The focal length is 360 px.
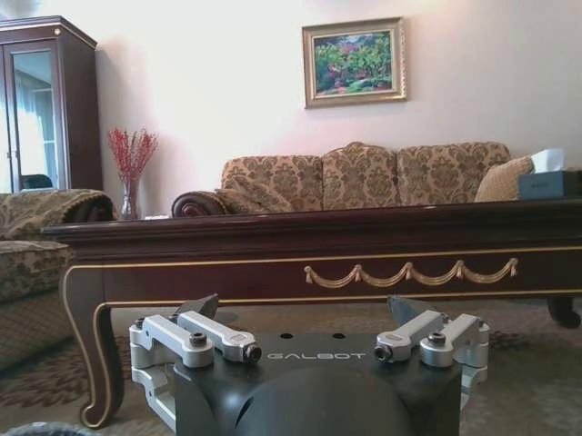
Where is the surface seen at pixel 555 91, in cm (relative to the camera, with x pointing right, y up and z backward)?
(198.0, 95.3, -259.8)

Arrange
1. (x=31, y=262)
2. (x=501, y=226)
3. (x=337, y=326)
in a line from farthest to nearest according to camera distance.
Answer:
(x=337, y=326)
(x=31, y=262)
(x=501, y=226)

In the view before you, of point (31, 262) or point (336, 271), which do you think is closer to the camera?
point (336, 271)

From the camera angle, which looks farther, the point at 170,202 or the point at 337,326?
the point at 170,202

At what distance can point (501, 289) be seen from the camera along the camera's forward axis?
2.467 feet

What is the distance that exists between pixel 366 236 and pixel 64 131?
2709 millimetres

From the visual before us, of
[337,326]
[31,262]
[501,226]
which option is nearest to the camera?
[501,226]

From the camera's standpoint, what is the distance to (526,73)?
2622 mm

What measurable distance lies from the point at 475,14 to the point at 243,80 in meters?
1.839

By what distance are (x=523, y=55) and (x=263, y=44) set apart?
6.478 ft

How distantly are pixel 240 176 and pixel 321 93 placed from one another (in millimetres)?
1161

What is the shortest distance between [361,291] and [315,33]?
102.04 inches

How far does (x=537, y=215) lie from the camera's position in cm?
71.9

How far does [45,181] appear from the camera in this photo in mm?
2751

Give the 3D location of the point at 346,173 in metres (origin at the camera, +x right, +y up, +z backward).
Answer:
(0.418, 0.326, -2.506)

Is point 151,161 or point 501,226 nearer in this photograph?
point 501,226

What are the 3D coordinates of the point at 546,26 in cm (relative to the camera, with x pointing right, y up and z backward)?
(192.1, 143.0, -260.4)

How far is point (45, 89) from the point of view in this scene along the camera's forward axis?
268.7cm

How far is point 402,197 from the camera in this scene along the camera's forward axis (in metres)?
2.447

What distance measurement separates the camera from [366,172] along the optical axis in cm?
249.0

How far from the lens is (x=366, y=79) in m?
2.761

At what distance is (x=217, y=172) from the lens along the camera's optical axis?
2926 mm

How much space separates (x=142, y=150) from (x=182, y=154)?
1.041ft
